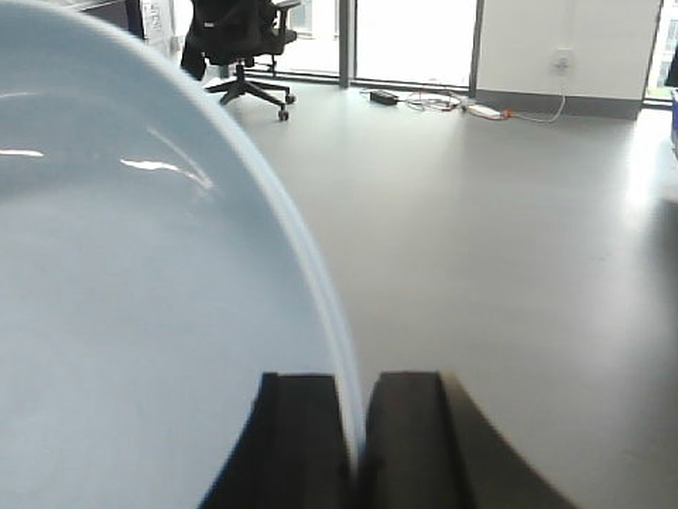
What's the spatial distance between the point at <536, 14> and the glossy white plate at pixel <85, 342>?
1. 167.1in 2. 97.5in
1

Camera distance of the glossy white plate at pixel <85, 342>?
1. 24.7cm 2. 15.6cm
2

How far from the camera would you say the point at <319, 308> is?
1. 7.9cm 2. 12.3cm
2

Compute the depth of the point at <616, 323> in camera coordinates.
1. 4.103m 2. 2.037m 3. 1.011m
2

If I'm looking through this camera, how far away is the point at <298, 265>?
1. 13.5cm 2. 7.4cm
1

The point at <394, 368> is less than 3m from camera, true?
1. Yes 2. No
1

